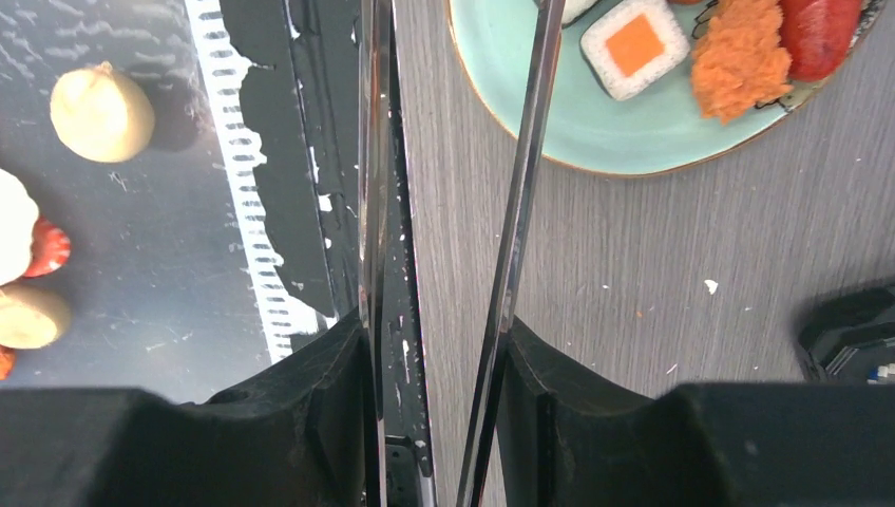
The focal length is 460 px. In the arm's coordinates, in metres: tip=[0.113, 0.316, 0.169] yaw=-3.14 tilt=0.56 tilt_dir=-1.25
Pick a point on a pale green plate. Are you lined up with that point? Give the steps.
Pale green plate: pixel (642, 136)
Spot straight below the gripper: (483, 206)
Offset right in the picture ~ 0.086 m
Offset up in the picture ~ 0.048 m
Picture right, in the arm's axes = (cos(yaw), sin(yaw)) = (cos(-3.14), sin(-3.14)) = (-1.000, -0.002)
Picture up, in the arm's axes = (-sin(yaw), cos(yaw)) = (0.002, -1.000)
Move = offset right * picture right + offset up * picture up = 0.086 * (-1.000, -0.002) + 0.048 * (0.002, -1.000) = (-0.086, -0.048) m
Target = tip + move = (0.113, 0.316) + (-0.086, -0.048) = (0.027, 0.268) m
Distance to move = sqrt((-0.086)**2 + (-0.048)**2) = 0.098 m
Lined up (within 0.02 m)? 0.098 >= 0.02, so no
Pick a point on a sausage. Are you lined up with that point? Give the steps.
Sausage: pixel (818, 26)
Spot straight below the gripper: (483, 206)
Offset right in the picture ~ 0.145 m
Offset up in the picture ~ 0.096 m
Picture right, in the arm's axes = (cos(yaw), sin(yaw)) = (cos(-3.14), sin(-3.14)) = (-1.000, -0.002)
Picture up, in the arm's axes = (-sin(yaw), cos(yaw)) = (0.002, -1.000)
Move = offset right * picture right + offset up * picture up = 0.145 * (-1.000, -0.002) + 0.096 * (0.002, -1.000) = (-0.145, -0.096) m
Target = tip + move = (0.113, 0.316) + (-0.145, -0.096) = (-0.032, 0.220) m
Distance to move = sqrt((-0.145)**2 + (-0.096)**2) = 0.174 m
Lined up (within 0.02 m)? 0.174 >= 0.02, so no
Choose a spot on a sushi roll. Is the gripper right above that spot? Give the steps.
Sushi roll: pixel (635, 42)
Spot straight below the gripper: (483, 206)
Offset right in the picture ~ 0.074 m
Offset up in the picture ~ 0.092 m
Picture right, in the arm's axes = (cos(yaw), sin(yaw)) = (cos(-3.14), sin(-3.14)) = (-1.000, -0.002)
Picture up, in the arm's axes = (-sin(yaw), cos(yaw)) = (0.002, -1.000)
Move = offset right * picture right + offset up * picture up = 0.074 * (-1.000, -0.002) + 0.092 * (0.002, -1.000) = (-0.074, -0.092) m
Target = tip + move = (0.113, 0.316) + (-0.074, -0.092) = (0.039, 0.224) m
Distance to move = sqrt((-0.074)**2 + (-0.092)**2) = 0.118 m
Lined up (within 0.02 m)? 0.118 >= 0.02, so no
